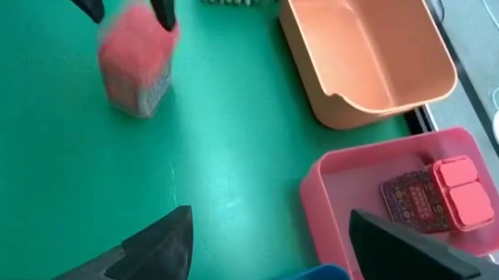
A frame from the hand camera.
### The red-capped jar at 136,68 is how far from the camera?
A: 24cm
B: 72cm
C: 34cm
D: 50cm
A

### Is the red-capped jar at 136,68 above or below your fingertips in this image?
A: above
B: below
A

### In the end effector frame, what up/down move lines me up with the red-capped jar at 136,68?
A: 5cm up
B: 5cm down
A

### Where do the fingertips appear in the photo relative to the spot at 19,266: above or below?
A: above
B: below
A

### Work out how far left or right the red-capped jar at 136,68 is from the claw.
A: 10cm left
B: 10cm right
A

